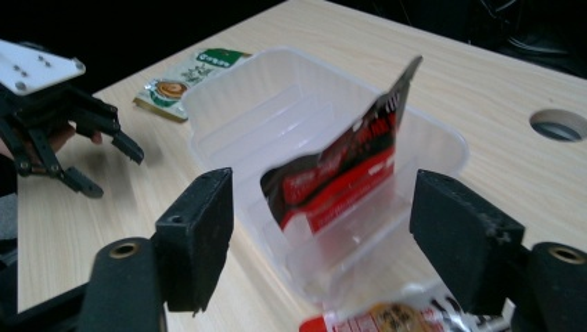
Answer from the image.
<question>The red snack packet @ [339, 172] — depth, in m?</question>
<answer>Maybe 0.188 metres.</answer>
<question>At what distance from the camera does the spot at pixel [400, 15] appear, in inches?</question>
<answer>54.3 inches or so.</answer>
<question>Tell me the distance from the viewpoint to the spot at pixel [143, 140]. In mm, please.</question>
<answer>About 415 millimetres.</answer>
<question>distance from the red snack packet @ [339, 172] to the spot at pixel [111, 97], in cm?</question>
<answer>That's roughly 48.8 centimetres.</answer>
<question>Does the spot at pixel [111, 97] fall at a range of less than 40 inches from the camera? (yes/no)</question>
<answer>yes</answer>
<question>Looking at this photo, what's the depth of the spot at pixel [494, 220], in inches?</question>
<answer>The depth is 2.6 inches.</answer>
